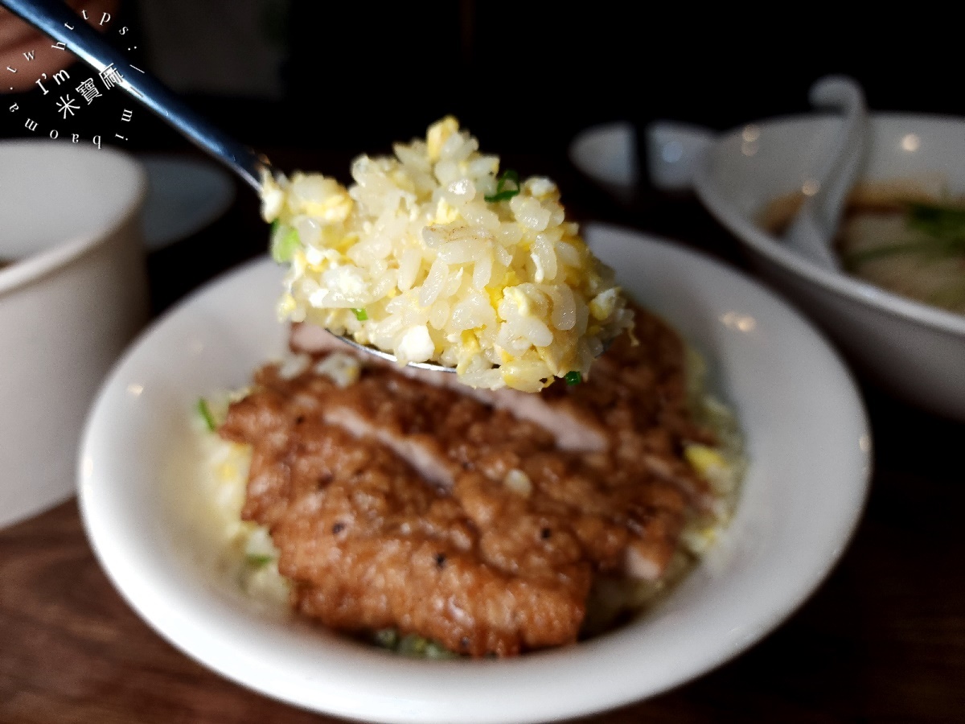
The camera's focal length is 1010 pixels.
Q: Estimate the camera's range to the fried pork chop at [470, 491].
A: ~27.1 centimeters
